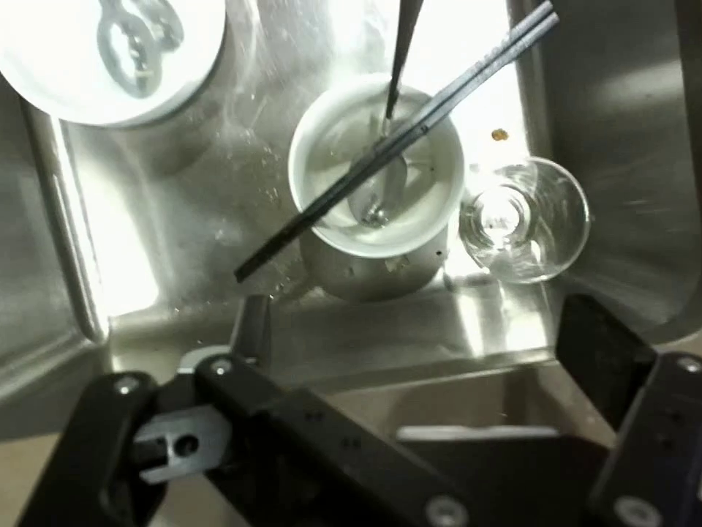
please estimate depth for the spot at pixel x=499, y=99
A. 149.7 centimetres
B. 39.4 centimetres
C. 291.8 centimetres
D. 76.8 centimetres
B.
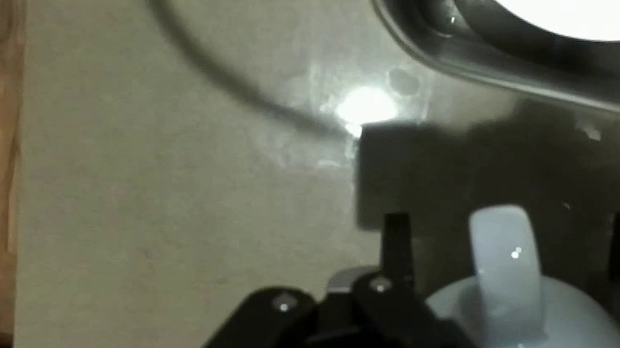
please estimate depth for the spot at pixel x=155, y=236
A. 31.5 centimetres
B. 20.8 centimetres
B.
